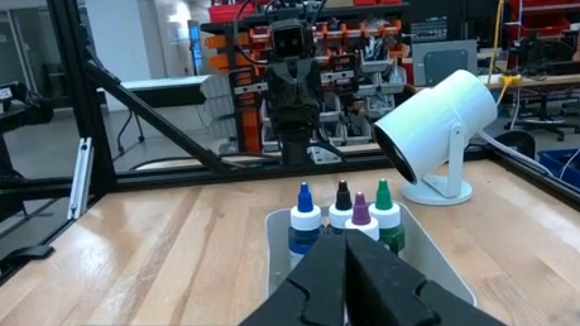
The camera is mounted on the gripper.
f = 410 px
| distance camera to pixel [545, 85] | 2255mm |
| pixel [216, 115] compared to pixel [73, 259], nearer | pixel [73, 259] |
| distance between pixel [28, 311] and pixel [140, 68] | 4642mm |
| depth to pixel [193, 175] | 776mm |
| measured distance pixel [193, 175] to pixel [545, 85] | 2235mm |
